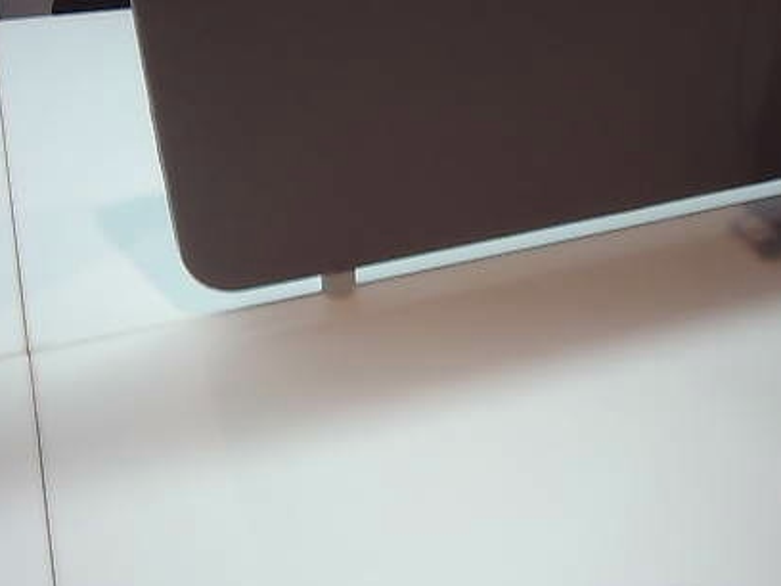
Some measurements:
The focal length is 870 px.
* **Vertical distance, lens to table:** 33.2 cm
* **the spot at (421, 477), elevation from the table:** 0.0 cm
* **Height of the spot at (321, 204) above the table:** 7.7 cm
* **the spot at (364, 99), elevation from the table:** 14.1 cm
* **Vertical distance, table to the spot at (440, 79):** 14.6 cm
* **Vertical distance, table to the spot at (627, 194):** 4.2 cm
